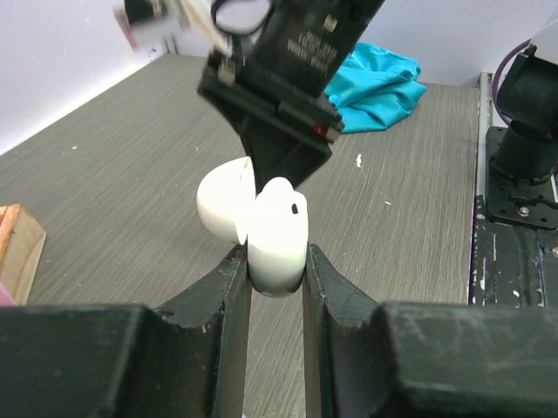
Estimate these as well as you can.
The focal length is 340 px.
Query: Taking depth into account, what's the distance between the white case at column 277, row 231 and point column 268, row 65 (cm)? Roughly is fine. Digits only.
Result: 14
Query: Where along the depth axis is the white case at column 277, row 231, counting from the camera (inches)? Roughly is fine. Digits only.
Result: 4
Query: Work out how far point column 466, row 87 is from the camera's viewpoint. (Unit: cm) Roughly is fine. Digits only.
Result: 62
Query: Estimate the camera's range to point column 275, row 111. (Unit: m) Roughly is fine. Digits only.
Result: 0.22
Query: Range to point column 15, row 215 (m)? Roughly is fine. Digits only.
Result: 0.37
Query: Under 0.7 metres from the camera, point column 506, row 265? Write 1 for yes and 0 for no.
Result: 1
